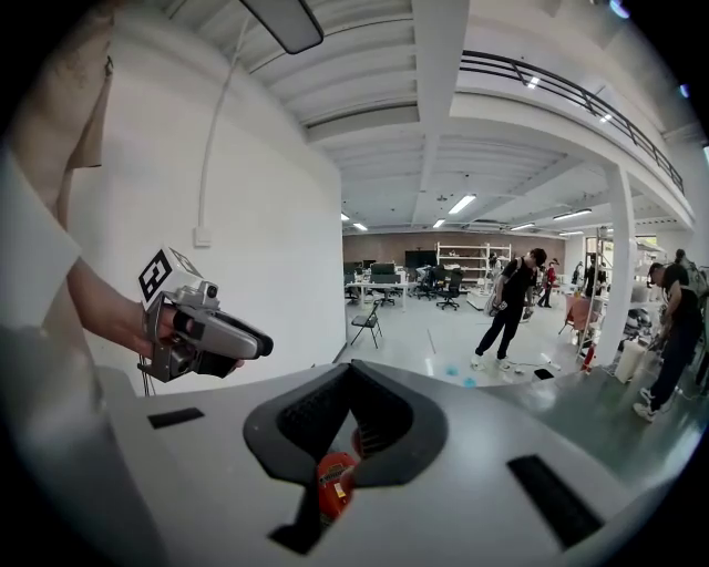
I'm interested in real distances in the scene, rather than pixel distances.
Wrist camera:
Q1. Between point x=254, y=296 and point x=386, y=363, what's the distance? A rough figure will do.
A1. 2.0 m

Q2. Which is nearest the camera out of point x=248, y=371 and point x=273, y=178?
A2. point x=248, y=371

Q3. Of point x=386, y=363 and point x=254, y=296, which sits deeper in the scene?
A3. point x=386, y=363

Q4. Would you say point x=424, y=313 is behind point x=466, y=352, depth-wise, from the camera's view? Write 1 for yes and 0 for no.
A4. 1

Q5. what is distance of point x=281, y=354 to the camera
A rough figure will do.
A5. 1.2 m

